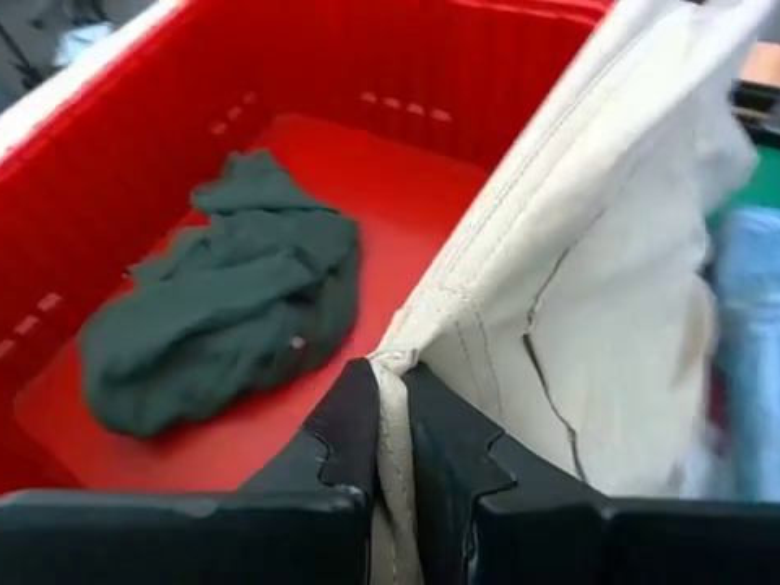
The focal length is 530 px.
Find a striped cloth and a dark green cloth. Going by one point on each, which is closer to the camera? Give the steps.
Striped cloth: pixel (775, 262), depth: about 38.8 cm
Dark green cloth: pixel (234, 319), depth: about 47.2 cm
Depths: 38.8 < 47.2
Closer to the camera: striped cloth
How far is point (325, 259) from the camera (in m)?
0.535
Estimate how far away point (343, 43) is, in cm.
58.9
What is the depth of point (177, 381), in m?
0.476
